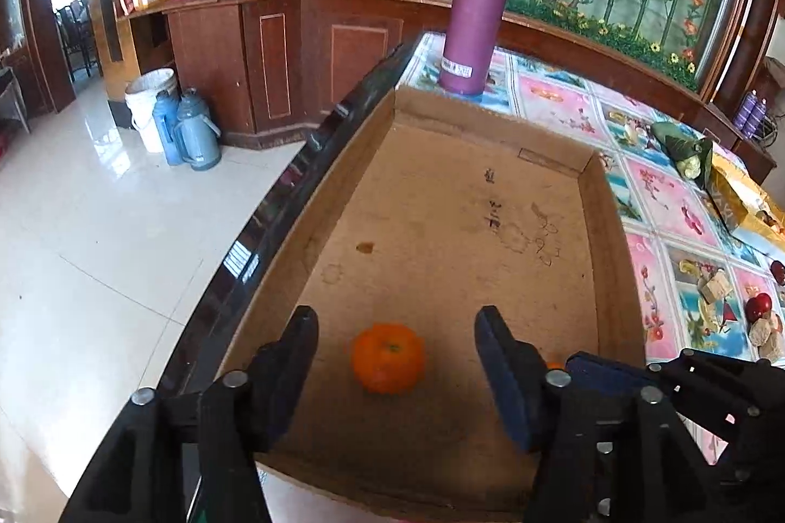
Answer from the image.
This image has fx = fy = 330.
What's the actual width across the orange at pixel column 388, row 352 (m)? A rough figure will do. 0.03 meters or so.
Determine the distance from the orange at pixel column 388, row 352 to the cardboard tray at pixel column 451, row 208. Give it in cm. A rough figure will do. I get 13 centimeters.
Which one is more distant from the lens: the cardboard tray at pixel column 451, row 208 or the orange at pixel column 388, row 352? The cardboard tray is deeper.
